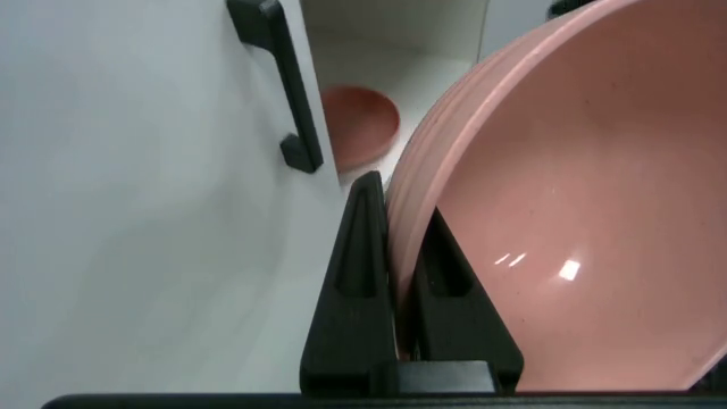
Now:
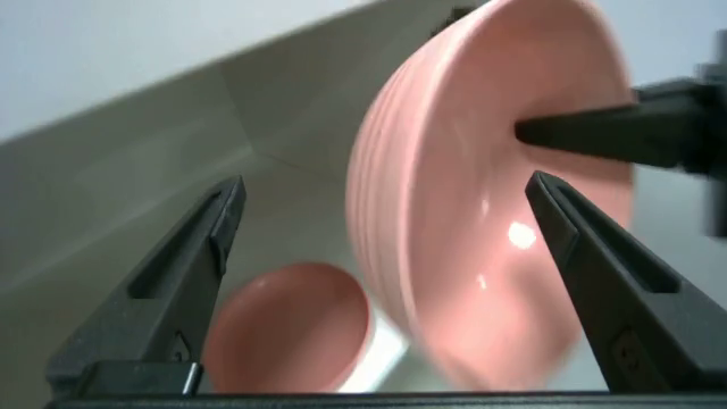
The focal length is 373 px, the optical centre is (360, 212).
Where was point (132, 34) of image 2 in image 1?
out of view
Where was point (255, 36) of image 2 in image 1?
out of view
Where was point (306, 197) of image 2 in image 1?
[314, 44]
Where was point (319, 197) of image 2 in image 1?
[327, 43]
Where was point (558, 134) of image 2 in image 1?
out of view
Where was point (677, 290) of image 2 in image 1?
on the gripper
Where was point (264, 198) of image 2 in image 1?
hidden
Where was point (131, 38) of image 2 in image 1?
out of view
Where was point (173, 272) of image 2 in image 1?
on the gripper
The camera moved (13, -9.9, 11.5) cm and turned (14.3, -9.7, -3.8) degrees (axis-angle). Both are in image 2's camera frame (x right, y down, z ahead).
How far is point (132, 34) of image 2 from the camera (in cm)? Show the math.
Match in image 1: out of view, so can't triangulate
Depth by eye ≈ 11.0 cm
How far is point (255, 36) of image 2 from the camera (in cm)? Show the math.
Match in image 1: out of view, so can't triangulate
Depth by eye ≈ 14.2 cm
